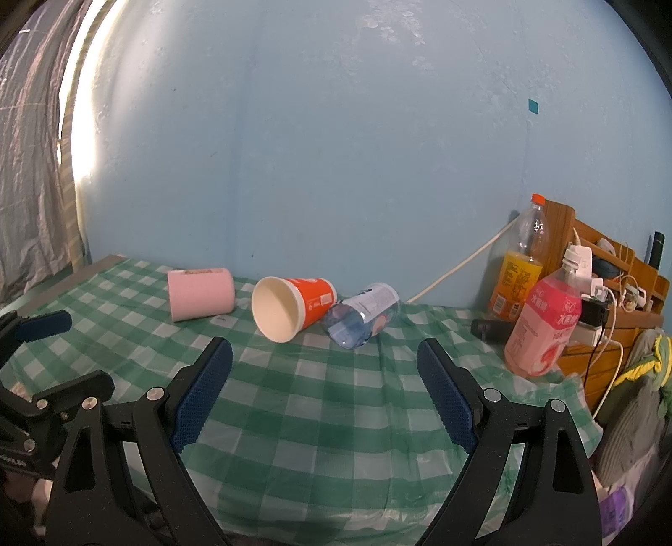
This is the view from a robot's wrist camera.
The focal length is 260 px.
From the white label near 379,296, the spot where the green checked cloth near 320,442 is lies, in the camera's frame, 0.078 m left, 0.121 m down and 0.154 m back.
The answer for where the green checked cloth near 320,442 is vertically in the image relative to the pink cup near 197,292 is down.
Answer: to be horizontally centred in the photo, the pink cup near 197,292 moves right.
Pushing the orange cup near 285,305 to the green checked cloth near 320,442 moves it, in depth from the camera, closer
